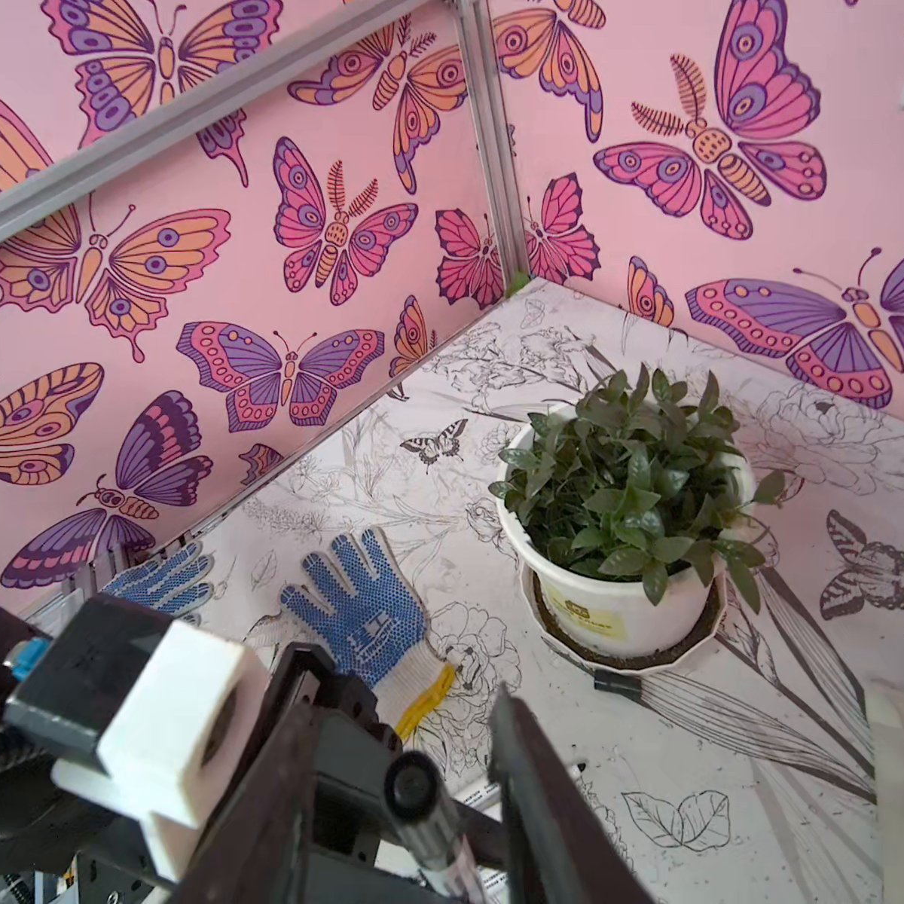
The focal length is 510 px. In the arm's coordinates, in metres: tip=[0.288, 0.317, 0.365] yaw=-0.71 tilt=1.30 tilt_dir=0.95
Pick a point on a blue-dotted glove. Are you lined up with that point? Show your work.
Blue-dotted glove: at (362, 610)
Where the gripper would land if it went straight down: (422, 760)
Error right in the image: about -0.153 m
Error up in the image: about 0.234 m
Image right, in the arm's axes = (cos(yaw), sin(yaw)) = (cos(-0.71), sin(-0.71)) = (0.758, -0.652)
Image up, in the arm's axes = (-sin(yaw), cos(yaw)) = (0.652, 0.758)
Move = error right * image right + error up * image up = -0.153 * (0.758, -0.652) + 0.234 * (0.652, 0.758) = (0.037, 0.277) m
Target = tip + move = (0.288, 0.317) + (0.037, 0.277) = (0.325, 0.594) m
Length of the move = sqrt(0.037^2 + 0.277^2) = 0.279 m
Lined up (within 0.02 m)? 0.279 >= 0.02, so no
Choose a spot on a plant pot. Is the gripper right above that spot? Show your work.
Plant pot: at (658, 626)
Where the gripper would land if it went straight down: (422, 760)
Error right in the image: about 0.101 m
Error up in the image: about 0.145 m
Image right, in the arm's axes = (cos(yaw), sin(yaw)) = (cos(-0.71), sin(-0.71)) = (0.758, -0.652)
Image up, in the arm's axes = (-sin(yaw), cos(yaw)) = (0.652, 0.758)
Move = error right * image right + error up * image up = 0.101 * (0.758, -0.652) + 0.145 * (0.652, 0.758) = (0.171, 0.044) m
Target = tip + move = (0.288, 0.317) + (0.171, 0.044) = (0.459, 0.361) m
Length of the move = sqrt(0.171^2 + 0.044^2) = 0.177 m
Lined up (within 0.02 m)? 0.177 >= 0.02, so no
